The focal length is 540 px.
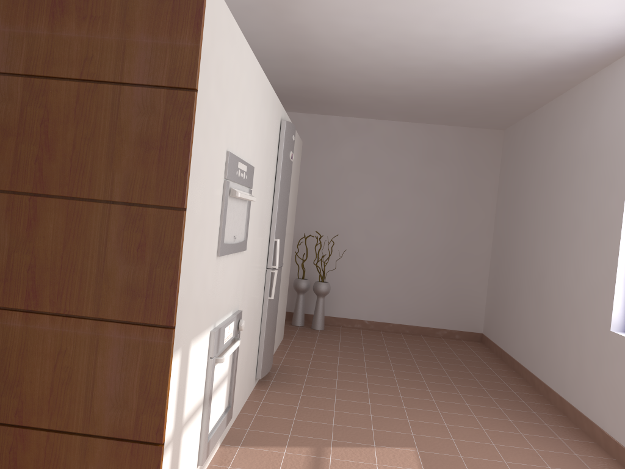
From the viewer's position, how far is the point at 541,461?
3022 millimetres

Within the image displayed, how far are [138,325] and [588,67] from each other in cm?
360

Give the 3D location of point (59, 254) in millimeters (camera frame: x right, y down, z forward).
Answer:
(-862, 70, 1844)

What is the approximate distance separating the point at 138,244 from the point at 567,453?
278 cm

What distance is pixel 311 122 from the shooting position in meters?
6.50

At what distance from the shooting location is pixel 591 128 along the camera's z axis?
3.97m

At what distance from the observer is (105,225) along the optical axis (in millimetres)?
1833

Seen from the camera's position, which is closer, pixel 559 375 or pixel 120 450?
pixel 120 450

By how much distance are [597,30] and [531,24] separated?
39 cm

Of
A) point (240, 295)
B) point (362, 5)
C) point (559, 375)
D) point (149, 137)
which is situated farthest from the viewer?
point (559, 375)

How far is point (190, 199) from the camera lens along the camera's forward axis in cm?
186

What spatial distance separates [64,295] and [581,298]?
3420 millimetres

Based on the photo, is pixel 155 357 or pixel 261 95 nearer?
pixel 155 357

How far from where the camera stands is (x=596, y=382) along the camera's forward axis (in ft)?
11.5

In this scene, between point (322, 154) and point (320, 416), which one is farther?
point (322, 154)

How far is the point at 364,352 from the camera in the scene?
5.26 meters

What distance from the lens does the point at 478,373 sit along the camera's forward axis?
486cm

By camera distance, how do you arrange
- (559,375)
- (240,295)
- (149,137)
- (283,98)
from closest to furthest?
1. (149,137)
2. (240,295)
3. (559,375)
4. (283,98)

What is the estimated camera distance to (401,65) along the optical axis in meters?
4.24

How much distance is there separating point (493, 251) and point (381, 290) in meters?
1.37

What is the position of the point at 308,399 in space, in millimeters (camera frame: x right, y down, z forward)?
(-27, 1122, 3679)

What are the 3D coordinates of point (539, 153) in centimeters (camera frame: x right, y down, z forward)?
(211, -75, 503)

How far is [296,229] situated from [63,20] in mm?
4785
